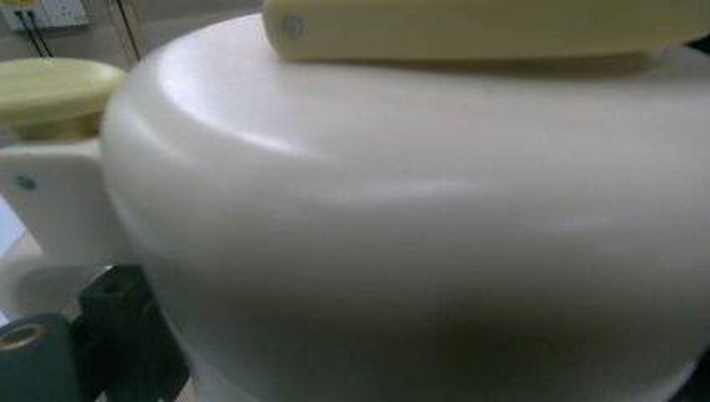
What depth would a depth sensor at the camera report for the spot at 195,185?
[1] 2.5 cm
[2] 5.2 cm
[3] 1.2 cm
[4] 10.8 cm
[2] 5.2 cm
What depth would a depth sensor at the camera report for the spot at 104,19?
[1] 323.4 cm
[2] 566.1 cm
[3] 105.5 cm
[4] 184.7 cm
[3] 105.5 cm
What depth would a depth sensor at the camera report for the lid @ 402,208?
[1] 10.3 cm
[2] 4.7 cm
[2] 4.7 cm
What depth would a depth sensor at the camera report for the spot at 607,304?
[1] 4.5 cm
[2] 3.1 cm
[1] 4.5 cm
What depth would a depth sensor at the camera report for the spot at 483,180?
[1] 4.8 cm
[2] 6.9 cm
[1] 4.8 cm
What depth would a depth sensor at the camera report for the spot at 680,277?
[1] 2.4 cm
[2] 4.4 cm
[2] 4.4 cm
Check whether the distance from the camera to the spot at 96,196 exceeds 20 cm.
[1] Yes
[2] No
[2] No
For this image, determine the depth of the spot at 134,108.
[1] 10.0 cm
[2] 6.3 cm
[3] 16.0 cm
[2] 6.3 cm
